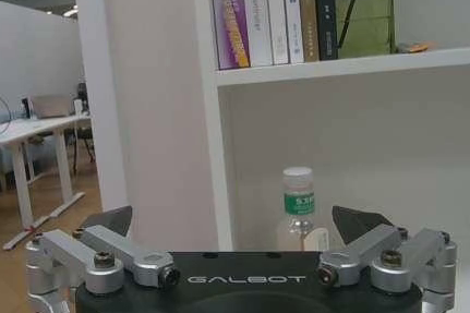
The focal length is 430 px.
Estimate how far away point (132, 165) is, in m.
0.824
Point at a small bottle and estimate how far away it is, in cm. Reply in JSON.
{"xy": [298, 178], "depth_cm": 56.4}
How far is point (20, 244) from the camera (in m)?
2.864
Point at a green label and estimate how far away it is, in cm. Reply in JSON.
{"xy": [298, 203], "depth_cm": 56.7}
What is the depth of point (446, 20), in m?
0.728
